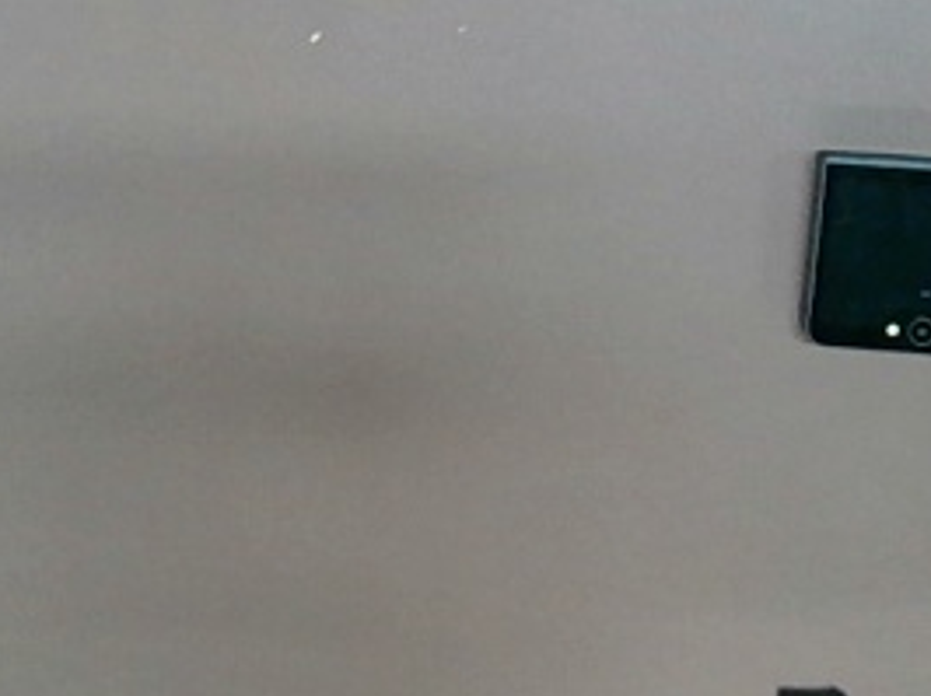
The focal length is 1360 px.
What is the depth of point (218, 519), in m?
0.631
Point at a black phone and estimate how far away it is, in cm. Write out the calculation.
Position in the image: (897, 264)
Edges: (888, 348), (909, 157)
Size in the image = √((909 - 888)² + (348 - 157)²) = 192 px
Physical size ≈ 8.3 cm
Distance = focal length × physical size / size in the image = 1360 × 8.3 / 192 = 58.8 cm
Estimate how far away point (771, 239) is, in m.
0.587
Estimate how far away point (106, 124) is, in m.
0.604
